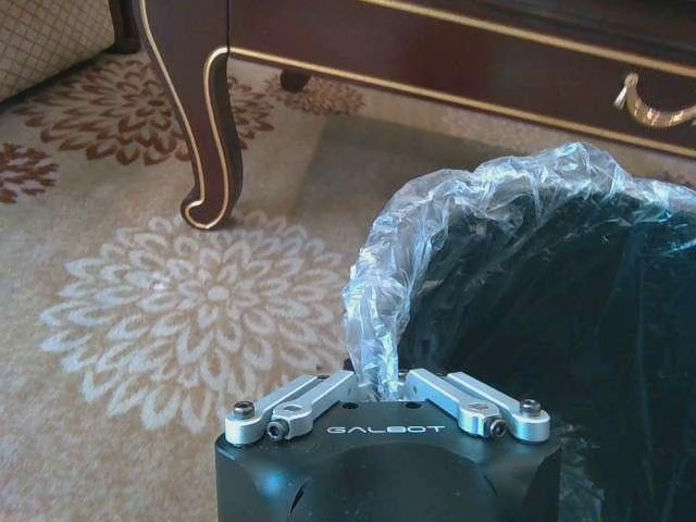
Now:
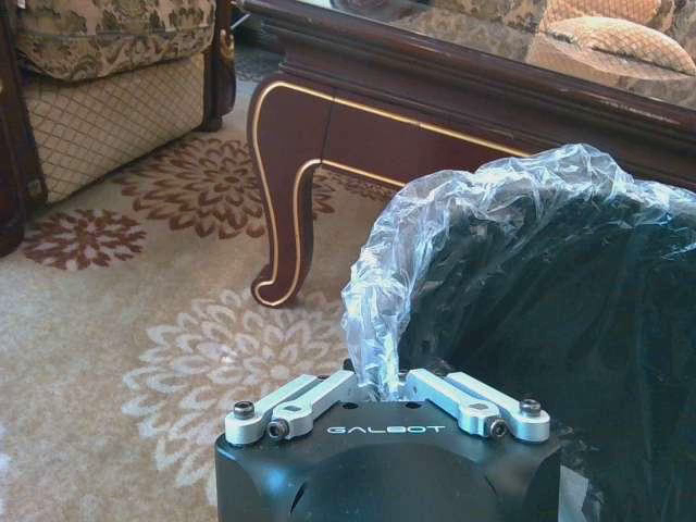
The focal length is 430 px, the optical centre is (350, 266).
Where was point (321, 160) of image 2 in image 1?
[228, 48]
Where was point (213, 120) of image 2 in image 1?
[130, 39]
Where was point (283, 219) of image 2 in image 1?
[199, 126]
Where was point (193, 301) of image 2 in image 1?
[117, 231]
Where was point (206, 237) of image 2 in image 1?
[129, 165]
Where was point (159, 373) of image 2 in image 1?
[82, 307]
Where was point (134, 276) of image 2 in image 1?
[47, 211]
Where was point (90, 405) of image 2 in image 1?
[4, 346]
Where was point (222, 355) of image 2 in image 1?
[153, 282]
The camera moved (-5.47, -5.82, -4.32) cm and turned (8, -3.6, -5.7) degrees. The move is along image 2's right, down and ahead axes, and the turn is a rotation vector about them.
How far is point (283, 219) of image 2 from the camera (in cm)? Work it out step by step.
In image 1: (199, 126)
Lens distortion: small
Corrected for the turn = (199, 126) rotated by (-8, 3.6, 5.7) degrees = (244, 180)
Parallax in x = 244 − 283 = -39 px
Pixels from centre = 244 − 350 = -106 px
Depth = (focal length × move right − pixels from centre × move ahead) ÷ parallax = (430 × (-5.47) − (-106) × (-4.32)) ÷ (-39) = (-2352.1 − 457.92) ÷ (-39) = -2810.02 ÷ (-39) = 72.1 cm
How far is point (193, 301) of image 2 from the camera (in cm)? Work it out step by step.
In image 1: (117, 231)
Lens distortion: small
Corrected for the turn = (117, 231) rotated by (-8, 3.6, 5.7) degrees = (153, 270)
Parallax in x = 153 − 193 = -40 px
Pixels from centre = 153 − 350 = -197 px
Depth = (focal length × move right − pixels from centre × move ahead) ÷ parallax = (430 × (-5.47) − (-197) × (-4.32)) ÷ (-40) = (-2352.1 − 851.04) ÷ (-40) = -3203.14 ÷ (-40) = 80.1 cm
